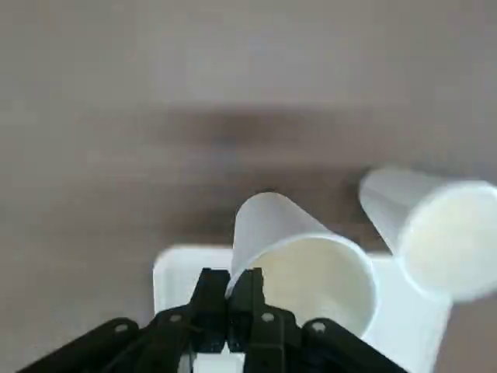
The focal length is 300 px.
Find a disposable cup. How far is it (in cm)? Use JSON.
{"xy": [436, 221], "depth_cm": 22.4}
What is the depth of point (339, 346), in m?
0.086
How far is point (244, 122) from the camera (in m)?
0.262
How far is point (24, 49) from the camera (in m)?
0.242
